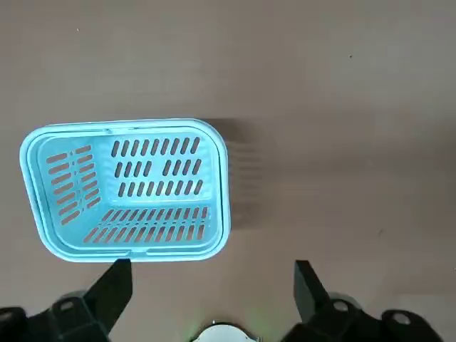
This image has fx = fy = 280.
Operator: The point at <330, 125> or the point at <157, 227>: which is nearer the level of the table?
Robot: the point at <330, 125>
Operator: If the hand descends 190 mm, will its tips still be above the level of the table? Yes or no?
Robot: yes
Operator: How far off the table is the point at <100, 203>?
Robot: 29 mm
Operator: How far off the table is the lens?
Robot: 587 mm
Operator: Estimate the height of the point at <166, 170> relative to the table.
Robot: 0 mm
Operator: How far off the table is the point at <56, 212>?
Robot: 154 mm
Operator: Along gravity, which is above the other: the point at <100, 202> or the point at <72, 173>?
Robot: the point at <72, 173>
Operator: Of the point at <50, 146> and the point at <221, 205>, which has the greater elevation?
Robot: the point at <221, 205>
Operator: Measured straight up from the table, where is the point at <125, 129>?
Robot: 175 mm
